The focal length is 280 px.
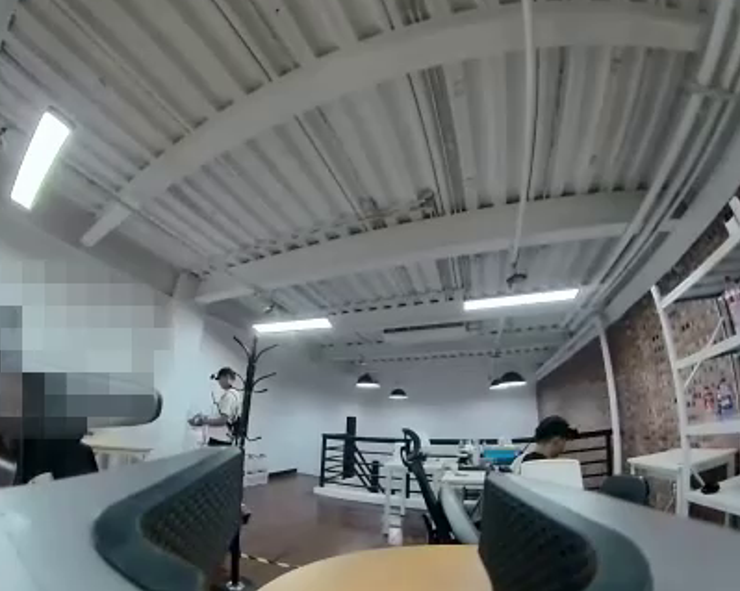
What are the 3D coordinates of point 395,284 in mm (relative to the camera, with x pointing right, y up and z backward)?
(334, 145, -3573)

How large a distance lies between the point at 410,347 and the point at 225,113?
4290 millimetres

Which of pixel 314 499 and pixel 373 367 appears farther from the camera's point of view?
pixel 373 367

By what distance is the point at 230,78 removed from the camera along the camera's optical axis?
1313 millimetres

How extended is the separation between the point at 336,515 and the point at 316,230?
3.18 m

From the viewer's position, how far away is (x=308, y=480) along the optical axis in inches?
168.27

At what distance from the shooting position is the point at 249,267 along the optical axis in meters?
3.06

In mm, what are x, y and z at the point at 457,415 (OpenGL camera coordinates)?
(1504, -2038, -4387)

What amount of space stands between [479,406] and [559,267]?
2.63m

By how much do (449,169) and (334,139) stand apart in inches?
33.55

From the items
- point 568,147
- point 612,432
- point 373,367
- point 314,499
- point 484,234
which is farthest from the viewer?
point 373,367

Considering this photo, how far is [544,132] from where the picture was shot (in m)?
1.58

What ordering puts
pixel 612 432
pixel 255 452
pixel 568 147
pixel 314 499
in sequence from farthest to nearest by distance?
pixel 255 452
pixel 314 499
pixel 612 432
pixel 568 147

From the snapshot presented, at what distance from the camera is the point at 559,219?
1.99 meters

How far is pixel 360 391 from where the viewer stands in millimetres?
5106

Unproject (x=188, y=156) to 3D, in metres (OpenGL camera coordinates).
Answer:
(-1.139, 0.906, -1.504)

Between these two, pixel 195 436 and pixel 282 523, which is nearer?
pixel 282 523

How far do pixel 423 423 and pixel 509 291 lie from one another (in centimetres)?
266.4

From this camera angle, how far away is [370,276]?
3397 mm

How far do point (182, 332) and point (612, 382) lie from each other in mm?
5479

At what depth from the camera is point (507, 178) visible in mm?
1983

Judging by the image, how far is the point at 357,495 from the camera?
336.8cm

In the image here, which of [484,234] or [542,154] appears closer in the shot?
[542,154]
